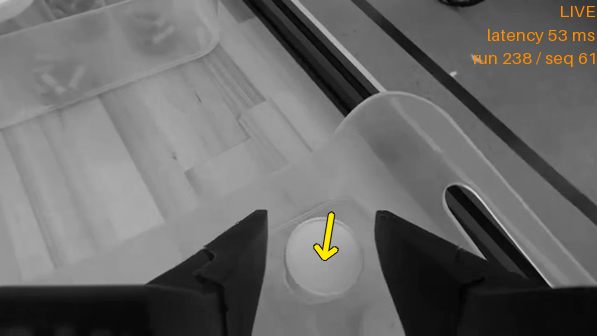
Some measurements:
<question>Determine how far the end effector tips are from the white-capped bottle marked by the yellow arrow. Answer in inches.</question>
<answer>0.6 in</answer>
